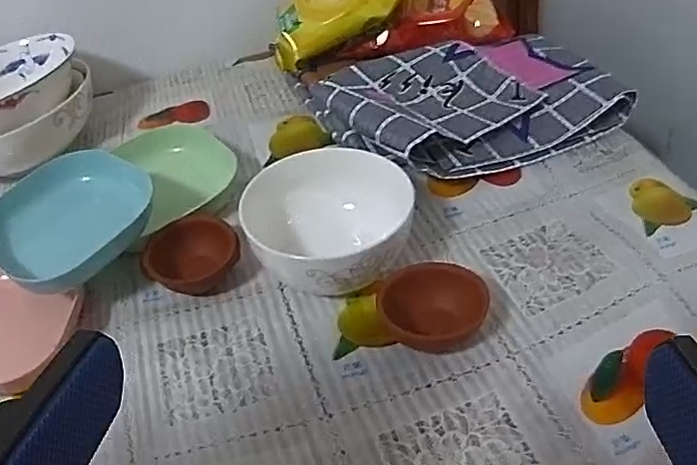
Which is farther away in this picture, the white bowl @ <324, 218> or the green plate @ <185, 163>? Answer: green plate
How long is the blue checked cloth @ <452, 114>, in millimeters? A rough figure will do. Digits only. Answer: 277
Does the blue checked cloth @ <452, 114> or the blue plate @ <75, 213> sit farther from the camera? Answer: blue checked cloth
